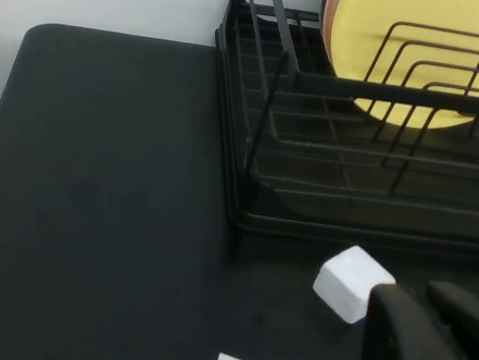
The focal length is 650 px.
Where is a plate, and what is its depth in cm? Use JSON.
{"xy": [432, 26], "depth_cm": 57.6}
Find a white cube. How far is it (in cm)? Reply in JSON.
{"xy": [351, 283], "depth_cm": 42.2}
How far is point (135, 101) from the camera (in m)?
0.605
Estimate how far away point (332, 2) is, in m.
0.552
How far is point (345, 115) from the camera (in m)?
0.604
